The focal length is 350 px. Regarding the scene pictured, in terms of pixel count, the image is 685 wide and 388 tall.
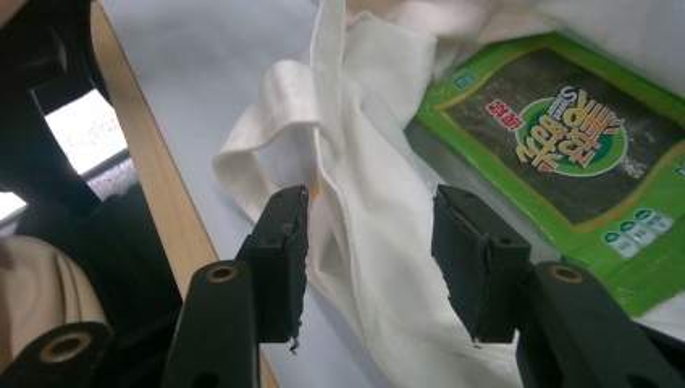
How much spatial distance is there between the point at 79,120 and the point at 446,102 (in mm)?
1349

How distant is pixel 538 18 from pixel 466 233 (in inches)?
6.79

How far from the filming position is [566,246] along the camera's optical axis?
14.6cm

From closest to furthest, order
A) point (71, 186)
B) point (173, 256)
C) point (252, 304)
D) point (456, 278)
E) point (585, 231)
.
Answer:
point (252, 304)
point (456, 278)
point (585, 231)
point (173, 256)
point (71, 186)

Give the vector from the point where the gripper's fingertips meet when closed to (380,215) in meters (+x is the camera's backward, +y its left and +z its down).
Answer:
(-0.030, -0.007, 0.002)

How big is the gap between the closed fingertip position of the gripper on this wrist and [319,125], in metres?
0.035

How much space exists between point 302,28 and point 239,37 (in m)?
0.056

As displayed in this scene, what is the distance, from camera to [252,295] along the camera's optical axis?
0.208 ft

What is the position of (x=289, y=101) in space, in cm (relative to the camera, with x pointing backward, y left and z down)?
(-11.9, 1.8, -3.1)

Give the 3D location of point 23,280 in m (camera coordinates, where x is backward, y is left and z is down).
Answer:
(-0.266, 0.243, 0.066)

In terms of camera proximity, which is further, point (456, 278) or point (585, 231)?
point (585, 231)

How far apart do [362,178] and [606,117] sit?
133mm

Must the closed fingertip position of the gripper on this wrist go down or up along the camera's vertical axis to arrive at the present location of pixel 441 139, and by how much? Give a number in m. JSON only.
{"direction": "up", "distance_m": 0.035}

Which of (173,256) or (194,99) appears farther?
(194,99)

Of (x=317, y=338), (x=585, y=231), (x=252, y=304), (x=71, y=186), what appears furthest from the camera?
(x=71, y=186)

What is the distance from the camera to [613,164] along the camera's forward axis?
0.165m

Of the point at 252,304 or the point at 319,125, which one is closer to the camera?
the point at 252,304

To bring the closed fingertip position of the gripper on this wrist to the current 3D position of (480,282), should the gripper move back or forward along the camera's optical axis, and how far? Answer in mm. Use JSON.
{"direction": "back", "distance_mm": 38}

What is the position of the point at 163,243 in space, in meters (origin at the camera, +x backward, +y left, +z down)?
(-0.218, 0.111, 0.031)

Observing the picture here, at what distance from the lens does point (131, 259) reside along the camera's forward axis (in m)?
0.314

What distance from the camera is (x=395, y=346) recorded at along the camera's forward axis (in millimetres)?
119

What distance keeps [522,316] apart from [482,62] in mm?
173

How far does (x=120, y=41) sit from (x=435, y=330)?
0.366m

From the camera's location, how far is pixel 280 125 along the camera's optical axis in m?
0.127

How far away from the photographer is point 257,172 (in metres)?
0.196

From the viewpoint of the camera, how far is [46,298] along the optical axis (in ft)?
0.850

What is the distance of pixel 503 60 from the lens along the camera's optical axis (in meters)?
0.203
